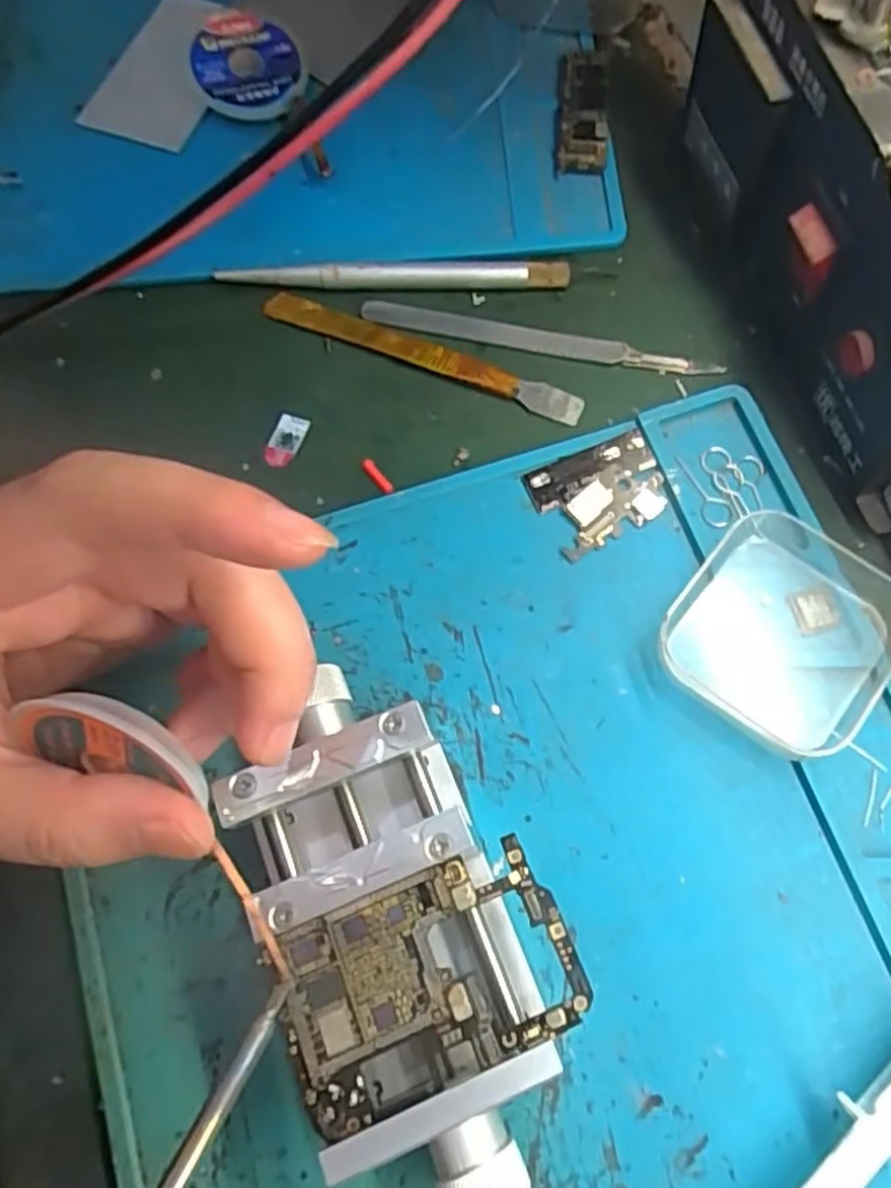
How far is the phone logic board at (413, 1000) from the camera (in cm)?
17.9
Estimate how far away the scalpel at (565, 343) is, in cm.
26.9
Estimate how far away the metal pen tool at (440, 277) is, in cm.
27.4
